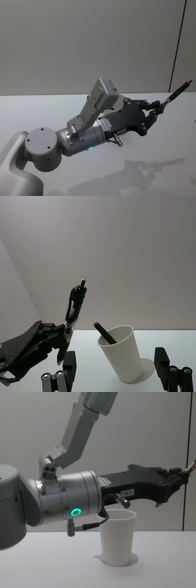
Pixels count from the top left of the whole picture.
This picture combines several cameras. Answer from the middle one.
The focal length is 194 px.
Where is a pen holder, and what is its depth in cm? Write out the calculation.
Pixel: (121, 354)
Edge pixels: (111, 329), (140, 376)
Span in pixels = √((140 − 111)² + (376 − 329)²) = 55 px
Actual span ≈ 13.0 cm
Distance = focal length × actual span ÷ span in pixels = 194 × 13.0 ÷ 55 = 45.9 cm
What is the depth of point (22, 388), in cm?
60.8
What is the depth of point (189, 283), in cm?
50.1
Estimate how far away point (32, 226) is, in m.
0.758
